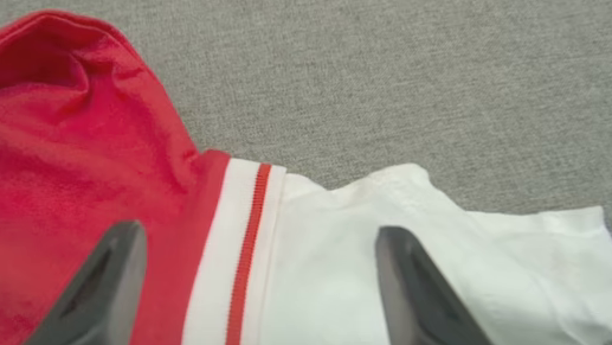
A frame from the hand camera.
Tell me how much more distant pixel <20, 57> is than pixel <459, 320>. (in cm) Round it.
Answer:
Approx. 10 centimeters.
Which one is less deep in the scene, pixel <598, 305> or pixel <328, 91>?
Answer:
Pixel <598, 305>.
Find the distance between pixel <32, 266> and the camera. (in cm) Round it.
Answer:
Approx. 16 centimeters.
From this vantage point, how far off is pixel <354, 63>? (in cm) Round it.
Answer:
Approx. 22 centimeters.
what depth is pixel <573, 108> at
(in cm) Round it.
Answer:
Approx. 21 centimeters.
